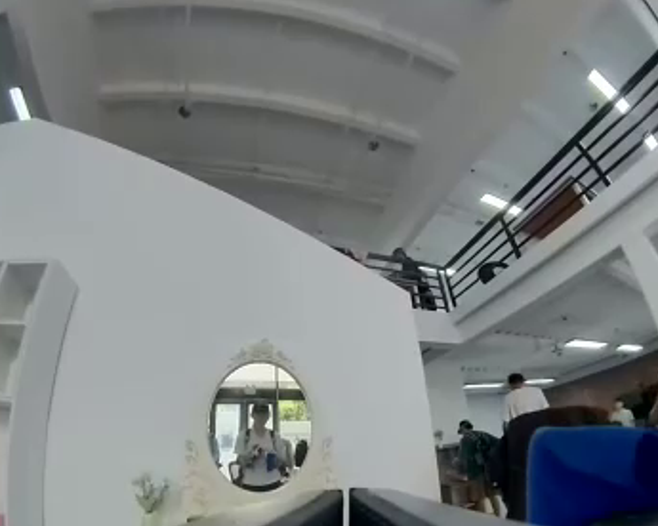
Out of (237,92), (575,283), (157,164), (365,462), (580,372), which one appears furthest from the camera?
(580,372)

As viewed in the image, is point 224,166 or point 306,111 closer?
point 306,111

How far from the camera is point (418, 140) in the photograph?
5.138 metres

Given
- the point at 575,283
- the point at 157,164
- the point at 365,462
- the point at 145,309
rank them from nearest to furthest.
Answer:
the point at 365,462 → the point at 145,309 → the point at 157,164 → the point at 575,283

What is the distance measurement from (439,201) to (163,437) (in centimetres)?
530.0

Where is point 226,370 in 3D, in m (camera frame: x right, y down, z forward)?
(-0.467, 0.461, 1.174)

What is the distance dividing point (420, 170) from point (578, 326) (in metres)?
3.859

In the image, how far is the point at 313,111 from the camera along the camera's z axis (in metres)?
4.666

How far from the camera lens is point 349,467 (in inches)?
40.80

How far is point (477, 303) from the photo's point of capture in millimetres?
3495

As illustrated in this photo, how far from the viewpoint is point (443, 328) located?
3.650m

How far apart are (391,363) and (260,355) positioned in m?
0.700

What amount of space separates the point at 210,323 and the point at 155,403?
443 millimetres

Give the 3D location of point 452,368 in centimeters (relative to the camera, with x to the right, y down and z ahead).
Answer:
(219.8, 177.8, 451.7)

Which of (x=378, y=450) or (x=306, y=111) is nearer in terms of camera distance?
(x=378, y=450)

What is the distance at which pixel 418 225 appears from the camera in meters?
5.626

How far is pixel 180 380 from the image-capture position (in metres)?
1.096

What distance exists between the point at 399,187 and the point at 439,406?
4.273 m

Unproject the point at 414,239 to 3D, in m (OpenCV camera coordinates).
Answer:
(1.721, -0.521, 5.795)

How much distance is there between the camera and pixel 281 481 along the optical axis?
956 mm

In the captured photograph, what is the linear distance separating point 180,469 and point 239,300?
83.1cm

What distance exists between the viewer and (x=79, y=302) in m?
1.199

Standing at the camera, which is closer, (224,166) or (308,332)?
(308,332)
